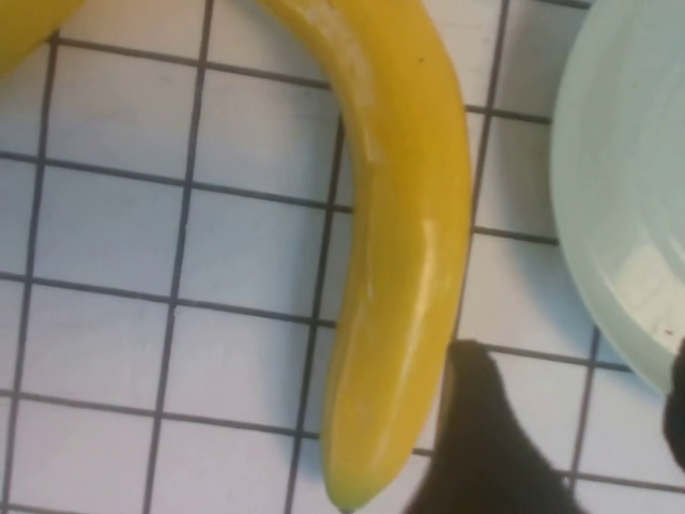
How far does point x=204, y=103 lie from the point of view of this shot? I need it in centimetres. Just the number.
22.3
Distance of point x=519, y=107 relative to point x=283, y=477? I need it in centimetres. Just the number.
15.2
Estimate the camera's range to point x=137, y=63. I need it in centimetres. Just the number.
22.3
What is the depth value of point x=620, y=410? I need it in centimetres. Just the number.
22.8
